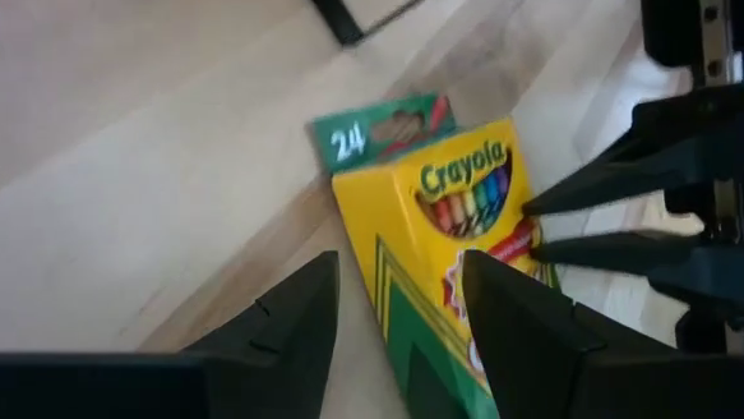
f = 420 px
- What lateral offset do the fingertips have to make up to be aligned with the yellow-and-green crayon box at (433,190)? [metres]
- Right 0.010 meters
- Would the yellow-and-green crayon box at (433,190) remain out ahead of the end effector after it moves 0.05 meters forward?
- No
